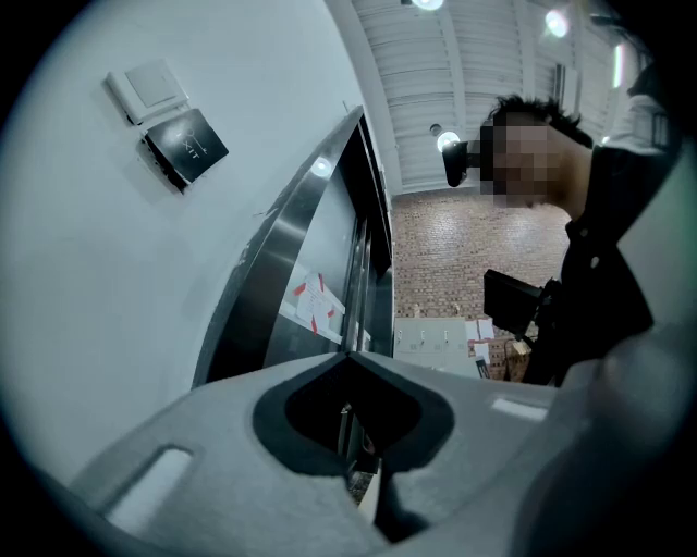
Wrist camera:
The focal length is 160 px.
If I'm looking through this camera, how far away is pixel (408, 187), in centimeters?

Depth: 423.8 centimeters.

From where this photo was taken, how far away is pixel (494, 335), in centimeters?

Depth: 185.9 centimeters.

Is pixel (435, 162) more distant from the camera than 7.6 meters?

no

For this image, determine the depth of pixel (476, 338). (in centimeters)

About 194.1 centimeters.

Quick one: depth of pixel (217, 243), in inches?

I'd say 7.3 inches.

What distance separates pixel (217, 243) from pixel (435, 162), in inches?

They're about 206.4 inches apart.

